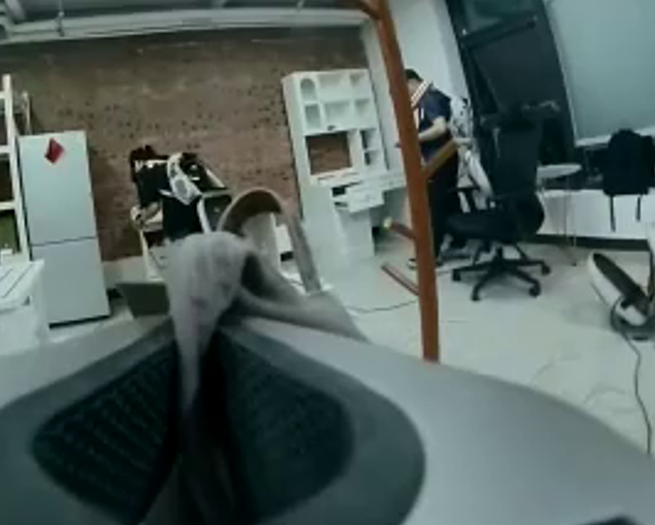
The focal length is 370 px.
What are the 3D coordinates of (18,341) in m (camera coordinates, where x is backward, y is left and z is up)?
(-1.003, 0.973, -0.342)

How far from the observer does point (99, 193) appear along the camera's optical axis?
2676 millimetres

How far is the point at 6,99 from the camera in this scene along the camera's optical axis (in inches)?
65.94

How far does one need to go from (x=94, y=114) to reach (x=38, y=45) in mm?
835

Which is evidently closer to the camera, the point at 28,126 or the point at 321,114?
the point at 28,126

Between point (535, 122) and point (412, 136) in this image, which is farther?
point (535, 122)

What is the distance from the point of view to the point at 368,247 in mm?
3437

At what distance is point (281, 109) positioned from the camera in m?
3.383

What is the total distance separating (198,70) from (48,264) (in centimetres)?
212.2

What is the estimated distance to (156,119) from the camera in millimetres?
2788

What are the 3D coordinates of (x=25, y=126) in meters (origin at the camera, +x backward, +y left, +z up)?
(-2.174, 2.379, 0.949)

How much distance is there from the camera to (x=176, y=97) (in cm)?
283.1

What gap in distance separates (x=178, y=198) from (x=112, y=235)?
1.338 metres

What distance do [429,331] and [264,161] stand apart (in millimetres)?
2982

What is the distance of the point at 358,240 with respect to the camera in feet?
11.056

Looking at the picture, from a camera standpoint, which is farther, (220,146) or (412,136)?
(220,146)

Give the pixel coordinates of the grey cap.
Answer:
[198, 274]

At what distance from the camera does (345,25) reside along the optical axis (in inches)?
141.25

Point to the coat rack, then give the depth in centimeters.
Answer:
(402, 124), 58.2 centimeters
